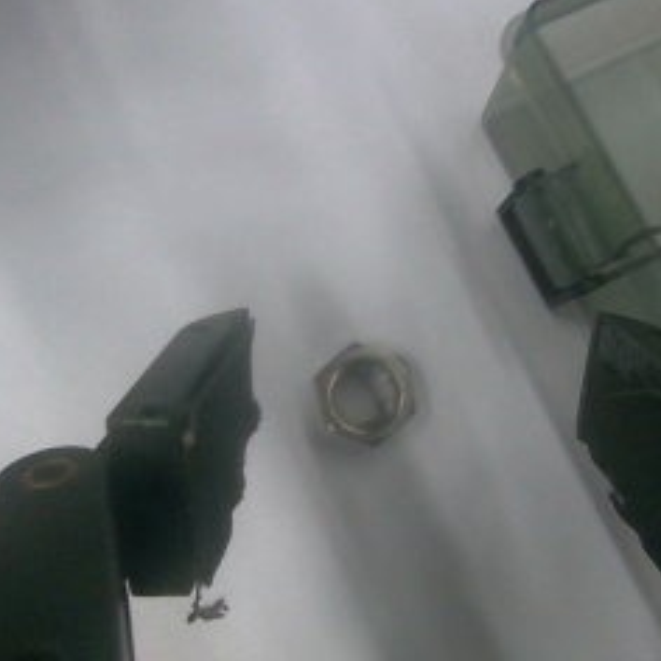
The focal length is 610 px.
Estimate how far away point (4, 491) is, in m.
0.065
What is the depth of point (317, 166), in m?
0.148
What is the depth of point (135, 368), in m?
0.139
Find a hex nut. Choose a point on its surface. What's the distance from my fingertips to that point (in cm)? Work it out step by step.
Where the fingertips would meet: at (405, 359), depth ≈ 11.2 cm
Hex nut: at (365, 393), depth ≈ 13.0 cm
Forward = object depth − fingertip depth = 13.0 − 11.2 = 1.8 cm
Right of the fingertips ≈ -0.7 cm
Down from the fingertips ≈ 0.8 cm
Total distance = √(forward² + right² + down²) = √(1.8² + (-0.7)² + 0.8²) = 2.1 cm
